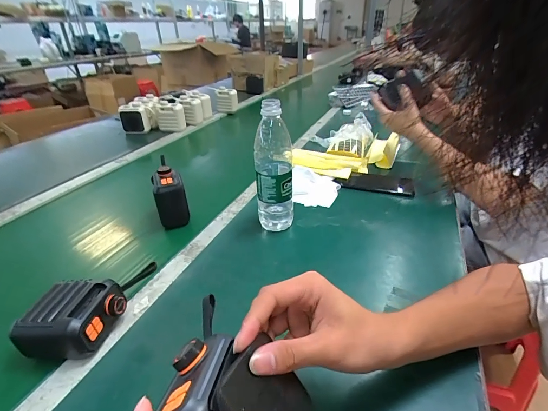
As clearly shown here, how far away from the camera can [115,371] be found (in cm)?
33.8

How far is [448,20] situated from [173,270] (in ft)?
3.53

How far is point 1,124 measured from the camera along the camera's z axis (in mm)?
1744

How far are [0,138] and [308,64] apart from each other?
202.5cm

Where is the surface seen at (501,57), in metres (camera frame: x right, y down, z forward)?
(0.398, -0.260, 0.532)

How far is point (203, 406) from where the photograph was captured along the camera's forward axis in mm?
187

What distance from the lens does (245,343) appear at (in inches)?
8.78

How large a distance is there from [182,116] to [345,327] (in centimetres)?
100.4

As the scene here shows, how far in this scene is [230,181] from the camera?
4.000 feet

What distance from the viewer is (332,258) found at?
0.50m

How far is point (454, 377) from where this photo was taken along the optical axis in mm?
317

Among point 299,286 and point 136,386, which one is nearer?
point 299,286

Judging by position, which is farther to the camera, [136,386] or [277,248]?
[277,248]

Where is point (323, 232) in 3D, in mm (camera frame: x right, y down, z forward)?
(89, 49, 551)

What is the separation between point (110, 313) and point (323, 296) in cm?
27.6

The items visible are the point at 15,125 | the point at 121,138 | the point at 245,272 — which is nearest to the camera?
the point at 245,272

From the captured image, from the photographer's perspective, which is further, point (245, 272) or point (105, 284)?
point (245, 272)

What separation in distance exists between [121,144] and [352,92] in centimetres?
96.4

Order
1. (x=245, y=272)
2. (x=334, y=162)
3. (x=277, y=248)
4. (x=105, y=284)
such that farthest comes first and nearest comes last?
(x=334, y=162), (x=277, y=248), (x=245, y=272), (x=105, y=284)

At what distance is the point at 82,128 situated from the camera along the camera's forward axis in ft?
3.53

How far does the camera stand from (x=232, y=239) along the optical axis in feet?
1.76

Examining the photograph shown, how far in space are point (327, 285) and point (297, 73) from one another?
2.06m

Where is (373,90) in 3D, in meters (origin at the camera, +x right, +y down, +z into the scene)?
(0.440, -0.509, 1.339)
